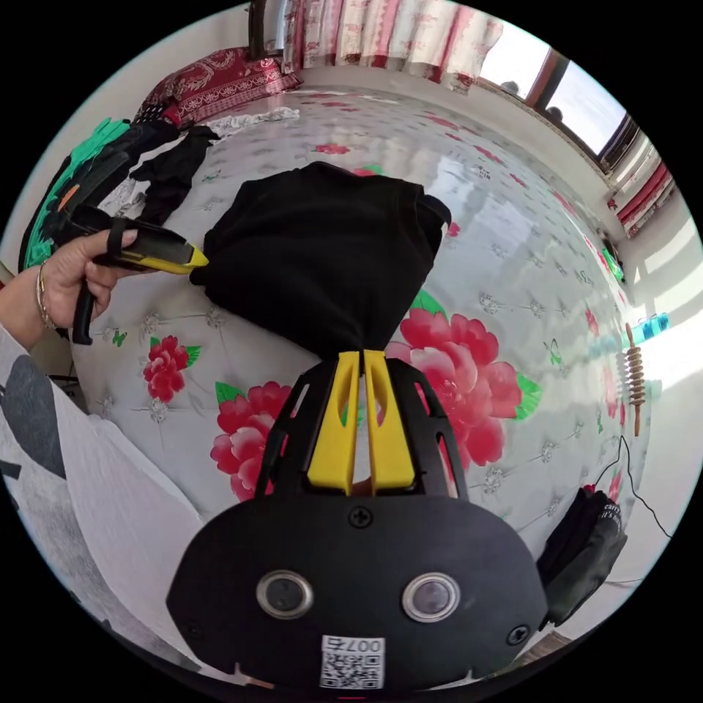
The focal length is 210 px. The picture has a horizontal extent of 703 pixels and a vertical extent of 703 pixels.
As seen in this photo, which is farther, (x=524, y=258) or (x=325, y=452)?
(x=524, y=258)

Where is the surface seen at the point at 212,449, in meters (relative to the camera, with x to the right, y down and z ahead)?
(-0.147, 0.092, 0.174)

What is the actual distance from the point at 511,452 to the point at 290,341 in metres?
0.295

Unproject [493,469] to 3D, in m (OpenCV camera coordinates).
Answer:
(0.167, 0.128, 0.192)

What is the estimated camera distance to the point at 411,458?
0.065m

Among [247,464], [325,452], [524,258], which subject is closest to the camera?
[325,452]

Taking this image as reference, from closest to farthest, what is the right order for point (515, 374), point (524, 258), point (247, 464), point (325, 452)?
1. point (325, 452)
2. point (247, 464)
3. point (515, 374)
4. point (524, 258)

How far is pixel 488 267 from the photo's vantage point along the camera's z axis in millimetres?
274

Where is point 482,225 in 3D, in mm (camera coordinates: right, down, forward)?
(255, -268, 308)

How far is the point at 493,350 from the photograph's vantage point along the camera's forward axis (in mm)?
232

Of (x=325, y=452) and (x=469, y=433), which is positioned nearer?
(x=325, y=452)

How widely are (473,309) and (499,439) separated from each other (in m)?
0.170

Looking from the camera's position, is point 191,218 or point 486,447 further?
point 191,218

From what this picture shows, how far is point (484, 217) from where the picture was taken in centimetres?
31.7

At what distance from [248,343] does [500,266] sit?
0.399 m

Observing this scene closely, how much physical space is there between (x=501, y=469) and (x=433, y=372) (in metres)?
0.153

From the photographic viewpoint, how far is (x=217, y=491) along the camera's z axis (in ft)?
0.538

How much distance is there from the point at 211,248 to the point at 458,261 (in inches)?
13.99

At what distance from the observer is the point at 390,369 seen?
103mm

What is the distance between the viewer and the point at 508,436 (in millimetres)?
203

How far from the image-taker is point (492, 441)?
20.0 centimetres

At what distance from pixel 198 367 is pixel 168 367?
0.166 feet

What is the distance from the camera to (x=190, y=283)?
214mm
